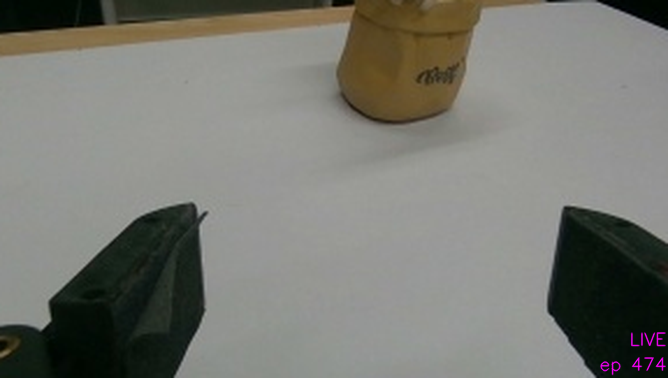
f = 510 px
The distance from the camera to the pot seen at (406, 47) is 30.2cm.
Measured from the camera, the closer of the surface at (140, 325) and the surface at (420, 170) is the surface at (140, 325).
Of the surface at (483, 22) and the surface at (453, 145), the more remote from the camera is the surface at (483, 22).
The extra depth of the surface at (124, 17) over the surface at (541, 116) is 122.9cm.
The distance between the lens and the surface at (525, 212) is 27.2cm.
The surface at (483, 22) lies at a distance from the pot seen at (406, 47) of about 26.5cm.
